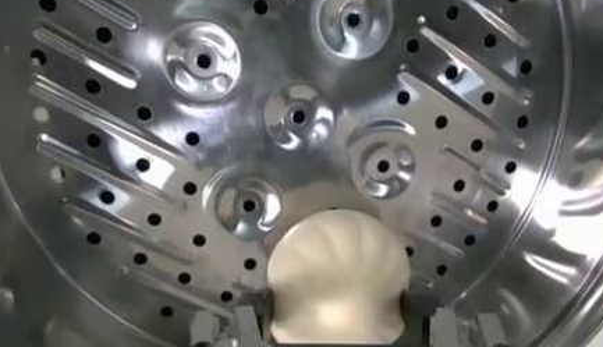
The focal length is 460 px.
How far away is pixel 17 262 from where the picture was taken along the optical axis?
21.1 centimetres

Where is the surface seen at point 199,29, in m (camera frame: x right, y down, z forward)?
(-0.045, -0.064, 0.210)

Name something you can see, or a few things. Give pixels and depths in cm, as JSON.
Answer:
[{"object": "baozi", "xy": [339, 269], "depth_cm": 23.2}, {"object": "perforated tray", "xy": [144, 102], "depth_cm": 21.7}]

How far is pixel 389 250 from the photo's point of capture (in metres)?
0.236

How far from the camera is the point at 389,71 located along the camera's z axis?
0.225 m

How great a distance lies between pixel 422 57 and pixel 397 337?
14.0 cm

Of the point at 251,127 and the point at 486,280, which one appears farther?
the point at 486,280

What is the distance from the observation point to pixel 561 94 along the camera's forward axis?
0.232 m

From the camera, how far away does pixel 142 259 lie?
0.239m

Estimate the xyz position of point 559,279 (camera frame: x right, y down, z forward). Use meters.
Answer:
(0.116, 0.048, 0.202)

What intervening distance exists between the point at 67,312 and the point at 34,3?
0.140m

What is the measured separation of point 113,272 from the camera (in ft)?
0.784

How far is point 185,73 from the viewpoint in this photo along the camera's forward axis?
215 mm

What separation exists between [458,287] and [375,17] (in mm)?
153

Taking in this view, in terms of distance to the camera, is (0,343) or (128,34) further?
(128,34)

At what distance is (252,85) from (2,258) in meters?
0.134

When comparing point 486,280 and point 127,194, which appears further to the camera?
point 486,280

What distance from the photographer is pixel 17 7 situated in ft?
0.649
